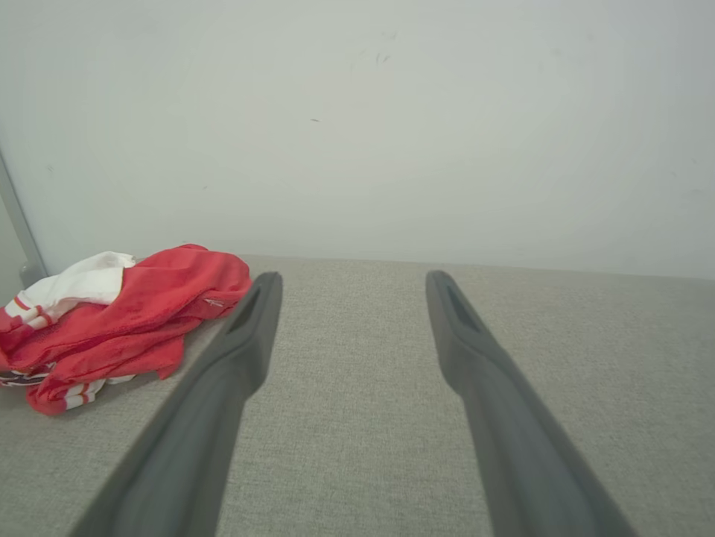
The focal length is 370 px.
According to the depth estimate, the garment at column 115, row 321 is 27 centimeters from the camera.
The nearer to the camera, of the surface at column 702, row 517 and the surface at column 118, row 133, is the surface at column 702, row 517.
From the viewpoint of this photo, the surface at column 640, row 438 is 24 centimeters away.
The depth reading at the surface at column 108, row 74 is 59 centimeters.
